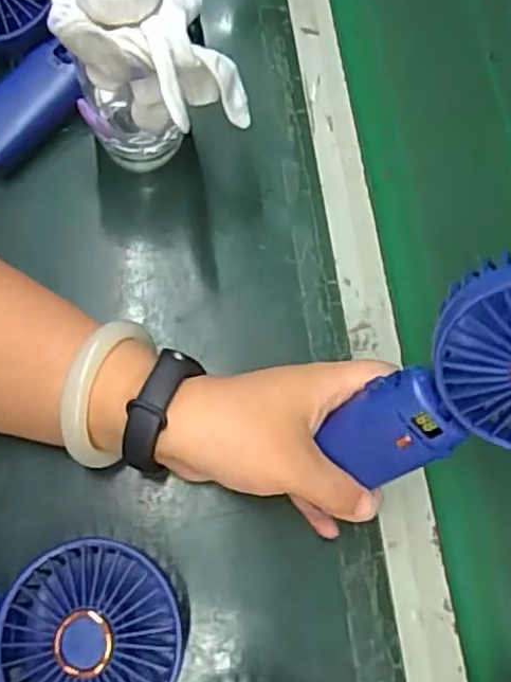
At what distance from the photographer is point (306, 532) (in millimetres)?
405

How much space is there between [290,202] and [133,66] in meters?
0.149

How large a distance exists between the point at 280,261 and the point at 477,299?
0.171m

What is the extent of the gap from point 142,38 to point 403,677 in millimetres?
349

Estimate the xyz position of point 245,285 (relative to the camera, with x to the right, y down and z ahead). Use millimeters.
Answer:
(-6, -36, 440)

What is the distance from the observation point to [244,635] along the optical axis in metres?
0.398

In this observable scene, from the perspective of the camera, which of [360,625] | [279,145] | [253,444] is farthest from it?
[279,145]

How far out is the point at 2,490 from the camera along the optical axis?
0.402m

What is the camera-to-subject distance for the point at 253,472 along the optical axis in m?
0.341

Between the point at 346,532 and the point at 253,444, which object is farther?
the point at 346,532

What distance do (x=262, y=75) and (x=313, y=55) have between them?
42 millimetres

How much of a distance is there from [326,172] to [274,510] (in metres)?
0.212

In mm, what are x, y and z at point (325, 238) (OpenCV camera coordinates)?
(43, -66, 449)

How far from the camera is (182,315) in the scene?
16.94 inches

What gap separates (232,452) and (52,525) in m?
0.128

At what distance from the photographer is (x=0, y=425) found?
37.3cm

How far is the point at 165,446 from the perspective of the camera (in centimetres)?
34.7

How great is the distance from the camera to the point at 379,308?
1.471ft

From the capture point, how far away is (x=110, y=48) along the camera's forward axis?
1.074ft

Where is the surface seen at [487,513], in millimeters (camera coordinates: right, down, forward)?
(131, 95, 432)

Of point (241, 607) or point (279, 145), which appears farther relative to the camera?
point (279, 145)

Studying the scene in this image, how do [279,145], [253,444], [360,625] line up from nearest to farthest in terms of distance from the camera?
[253,444] → [360,625] → [279,145]

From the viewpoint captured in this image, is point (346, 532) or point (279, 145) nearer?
point (346, 532)
